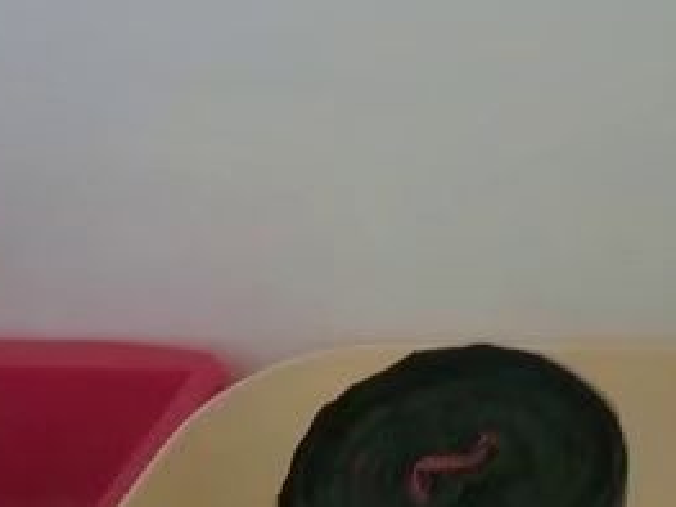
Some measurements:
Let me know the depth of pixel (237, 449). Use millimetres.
310

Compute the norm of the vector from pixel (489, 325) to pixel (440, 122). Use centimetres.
7.1

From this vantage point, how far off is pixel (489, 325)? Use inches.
12.5

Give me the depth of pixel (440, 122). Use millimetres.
284

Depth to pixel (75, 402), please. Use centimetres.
38.0

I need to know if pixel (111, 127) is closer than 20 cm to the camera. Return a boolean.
false

